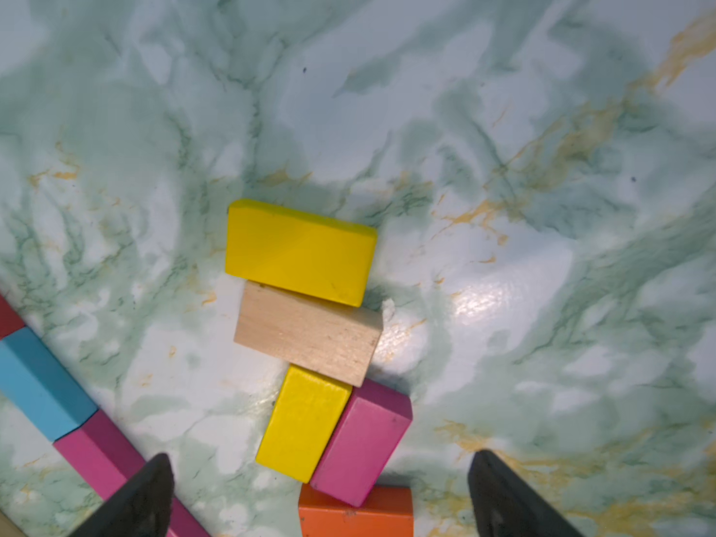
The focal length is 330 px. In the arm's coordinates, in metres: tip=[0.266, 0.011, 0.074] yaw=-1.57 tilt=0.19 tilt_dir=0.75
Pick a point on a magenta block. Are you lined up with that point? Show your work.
Magenta block: pixel (374, 422)
Going straight down, the gripper lands at: (329, 370)
Offset right in the picture ~ 0.020 m
Offset up in the picture ~ -0.023 m
Picture right, in the arm's axes = (cos(yaw), sin(yaw)) = (cos(-1.57), sin(-1.57)) = (0.001, -1.000)
Picture up, in the arm's axes = (-sin(yaw), cos(yaw)) = (1.000, 0.001)
Move = offset right * picture right + offset up * picture up = 0.020 * (0.001, -1.000) + (-0.023) * (1.000, 0.001) = (-0.023, -0.020) m
Goal = tip + move = (0.266, 0.011) + (-0.023, -0.020) = (0.243, -0.009) m
Length of the move = sqrt((-0.023)**2 + (-0.020)**2) = 0.030 m
Lined up (within 0.02 m)? 0.030 >= 0.02, so no
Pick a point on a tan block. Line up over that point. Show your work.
Tan block: pixel (318, 333)
Going straight down, the gripper lands at: (329, 370)
Offset right in the picture ~ -0.005 m
Offset up in the picture ~ 0.017 m
Picture right, in the arm's axes = (cos(yaw), sin(yaw)) = (cos(-1.57), sin(-1.57)) = (0.001, -1.000)
Picture up, in the arm's axes = (-sin(yaw), cos(yaw)) = (1.000, 0.001)
Move = offset right * picture right + offset up * picture up = -0.005 * (0.001, -1.000) + 0.017 * (1.000, 0.001) = (0.017, 0.005) m
Goal = tip + move = (0.266, 0.011) + (0.017, 0.005) = (0.283, 0.016) m
Length of the move = sqrt(0.017**2 + 0.005**2) = 0.018 m
Lined up before moving (within 0.02 m)? 0.018 < 0.02, so yes
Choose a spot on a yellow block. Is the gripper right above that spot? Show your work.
Yellow block: pixel (290, 250)
Going straight down, the gripper lands at: (329, 370)
Offset right in the picture ~ -0.017 m
Offset up in the picture ~ 0.051 m
Picture right, in the arm's axes = (cos(yaw), sin(yaw)) = (cos(-1.57), sin(-1.57)) = (0.001, -1.000)
Picture up, in the arm's axes = (-sin(yaw), cos(yaw)) = (1.000, 0.001)
Move = offset right * picture right + offset up * picture up = -0.017 * (0.001, -1.000) + 0.051 * (1.000, 0.001) = (0.051, 0.017) m
Goal = tip + move = (0.266, 0.011) + (0.051, 0.017) = (0.317, 0.028) m
Length of the move = sqrt(0.051**2 + 0.017**2) = 0.054 m
Lined up (within 0.02 m)? 0.054 >= 0.02, so no
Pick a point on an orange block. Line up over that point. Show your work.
Orange block: pixel (377, 526)
Going straight down, the gripper lands at: (329, 370)
Offset right in the picture ~ 0.025 m
Offset up in the picture ~ -0.085 m
Picture right, in the arm's axes = (cos(yaw), sin(yaw)) = (cos(-1.57), sin(-1.57)) = (0.001, -1.000)
Picture up, in the arm's axes = (-sin(yaw), cos(yaw)) = (1.000, 0.001)
Move = offset right * picture right + offset up * picture up = 0.025 * (0.001, -1.000) + (-0.085) * (1.000, 0.001) = (-0.085, -0.025) m
Goal = tip + move = (0.266, 0.011) + (-0.085, -0.025) = (0.181, -0.014) m
Length of the move = sqrt((-0.085)**2 + (-0.025)**2) = 0.089 m
Lined up before moving (within 0.02 m)? 0.089 >= 0.02, so no
